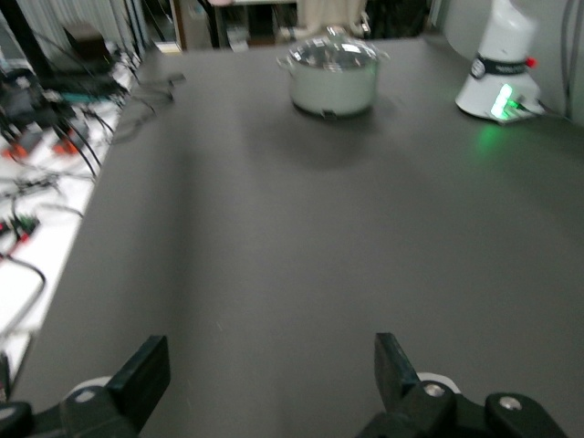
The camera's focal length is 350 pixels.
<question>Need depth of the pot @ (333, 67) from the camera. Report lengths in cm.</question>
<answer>Around 85.3 centimetres.</answer>
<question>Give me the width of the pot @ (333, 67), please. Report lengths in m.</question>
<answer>The pot @ (333, 67): about 0.252 metres.</answer>
